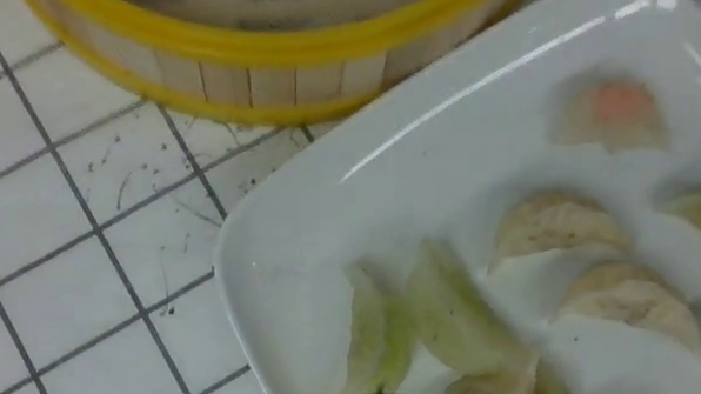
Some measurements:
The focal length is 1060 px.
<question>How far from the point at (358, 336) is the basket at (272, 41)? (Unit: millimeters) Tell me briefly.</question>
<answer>Looks like 116 millimetres.</answer>
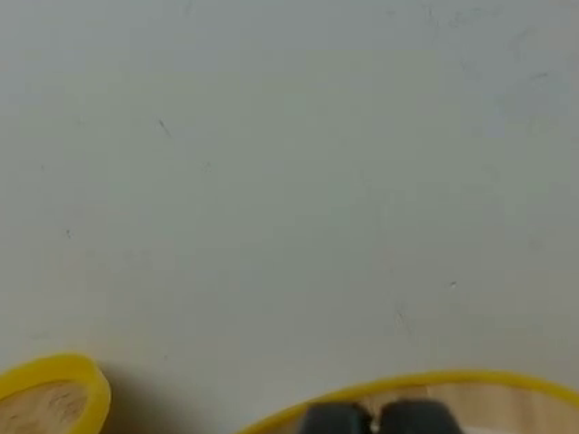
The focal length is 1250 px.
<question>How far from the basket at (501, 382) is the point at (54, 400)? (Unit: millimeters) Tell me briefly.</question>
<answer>Looks like 314 millimetres.</answer>
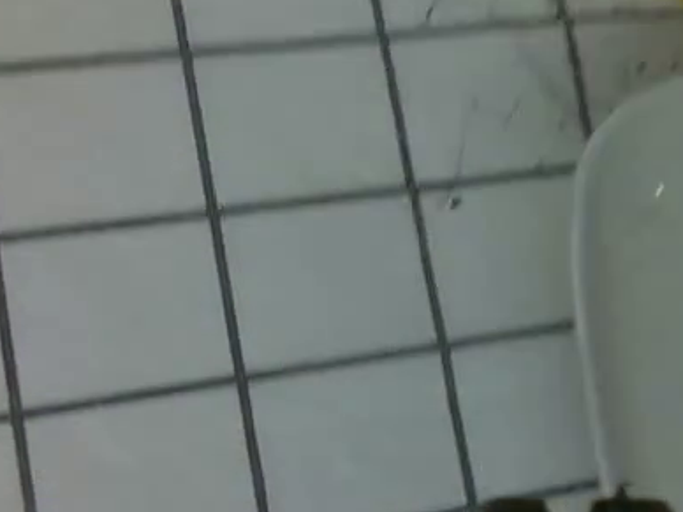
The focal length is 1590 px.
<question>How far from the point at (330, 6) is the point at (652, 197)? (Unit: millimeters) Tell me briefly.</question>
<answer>Looks like 89 millimetres.</answer>
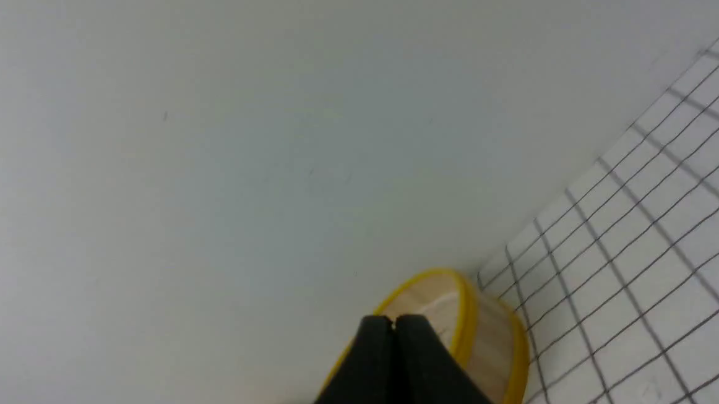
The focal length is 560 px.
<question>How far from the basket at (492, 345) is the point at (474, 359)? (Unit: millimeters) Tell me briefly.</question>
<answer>Looks like 23 millimetres.</answer>
